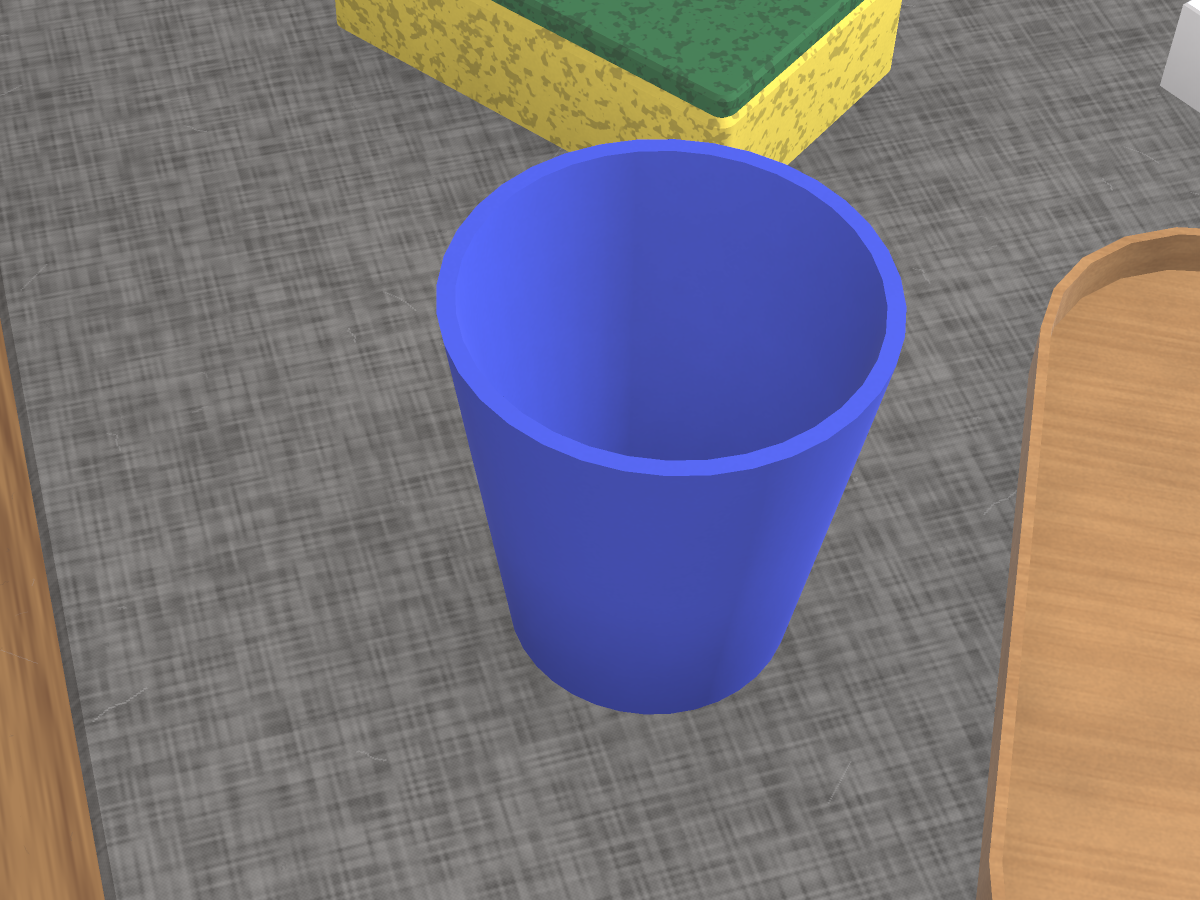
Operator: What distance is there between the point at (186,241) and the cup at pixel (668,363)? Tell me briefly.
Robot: Around 12.3 cm, point to point.
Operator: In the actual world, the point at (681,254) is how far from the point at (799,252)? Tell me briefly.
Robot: ~2.3 cm
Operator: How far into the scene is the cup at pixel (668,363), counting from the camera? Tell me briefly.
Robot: That's 39.4 cm.
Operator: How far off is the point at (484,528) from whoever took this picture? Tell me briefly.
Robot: It's 41.2 cm away.
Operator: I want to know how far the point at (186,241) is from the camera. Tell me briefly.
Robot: It's 46.0 cm away.
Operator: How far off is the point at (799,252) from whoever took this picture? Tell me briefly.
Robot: That's 36.7 cm.
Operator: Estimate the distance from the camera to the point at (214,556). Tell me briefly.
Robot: 40.6 cm from the camera.
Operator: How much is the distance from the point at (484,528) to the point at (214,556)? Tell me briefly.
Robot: Estimated: 5.1 cm.
